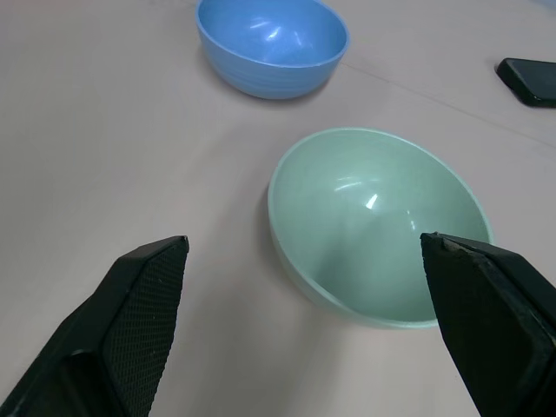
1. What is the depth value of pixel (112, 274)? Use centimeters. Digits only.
7.2
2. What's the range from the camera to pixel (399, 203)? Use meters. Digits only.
0.251
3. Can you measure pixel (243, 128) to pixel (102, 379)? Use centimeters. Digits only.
25.7
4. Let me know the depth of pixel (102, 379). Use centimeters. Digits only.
5.7
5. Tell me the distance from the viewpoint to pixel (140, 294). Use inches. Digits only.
2.7
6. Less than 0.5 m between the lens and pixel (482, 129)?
Yes
